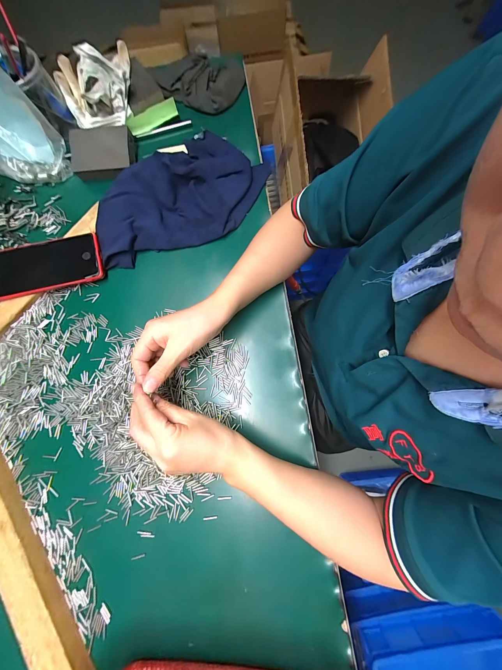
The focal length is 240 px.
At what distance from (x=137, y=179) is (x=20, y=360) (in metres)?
0.326

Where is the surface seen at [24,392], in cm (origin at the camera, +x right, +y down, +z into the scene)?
(-32.7, 8.2, 34.4)

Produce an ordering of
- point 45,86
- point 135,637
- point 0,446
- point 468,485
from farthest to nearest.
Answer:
point 45,86
point 0,446
point 135,637
point 468,485

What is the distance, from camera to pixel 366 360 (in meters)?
0.254

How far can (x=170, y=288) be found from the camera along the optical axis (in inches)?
15.09

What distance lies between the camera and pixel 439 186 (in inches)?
6.57

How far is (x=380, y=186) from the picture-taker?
206 mm

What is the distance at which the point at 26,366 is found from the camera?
351 mm

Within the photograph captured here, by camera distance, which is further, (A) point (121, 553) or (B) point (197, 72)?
(B) point (197, 72)

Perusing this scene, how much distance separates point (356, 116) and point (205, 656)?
0.990 metres

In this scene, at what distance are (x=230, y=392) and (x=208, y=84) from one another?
0.547 m

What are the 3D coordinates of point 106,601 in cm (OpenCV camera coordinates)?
(-17.5, 32.3, 28.9)

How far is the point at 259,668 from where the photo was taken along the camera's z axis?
0.862ft

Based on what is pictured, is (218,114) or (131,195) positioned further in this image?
(218,114)

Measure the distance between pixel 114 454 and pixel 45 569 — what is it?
143 millimetres

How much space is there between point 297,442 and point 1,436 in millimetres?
407

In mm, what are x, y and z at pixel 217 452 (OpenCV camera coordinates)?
(-34, 120, 245)

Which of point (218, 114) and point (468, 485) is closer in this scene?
point (468, 485)

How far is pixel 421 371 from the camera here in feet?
0.616

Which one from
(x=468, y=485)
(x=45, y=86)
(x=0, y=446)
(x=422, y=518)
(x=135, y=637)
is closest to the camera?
(x=468, y=485)

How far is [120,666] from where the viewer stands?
0.892ft

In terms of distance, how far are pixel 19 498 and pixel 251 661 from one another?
0.340 metres

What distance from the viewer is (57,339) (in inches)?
14.15
